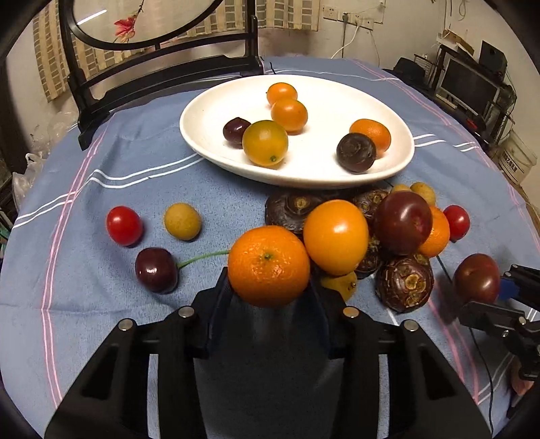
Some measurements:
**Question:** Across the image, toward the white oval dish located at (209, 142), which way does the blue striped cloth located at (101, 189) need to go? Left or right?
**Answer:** right

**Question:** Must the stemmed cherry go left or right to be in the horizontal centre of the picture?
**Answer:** right

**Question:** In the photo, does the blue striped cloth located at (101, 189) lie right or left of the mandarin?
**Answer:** left

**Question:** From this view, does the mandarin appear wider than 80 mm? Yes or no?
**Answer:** no

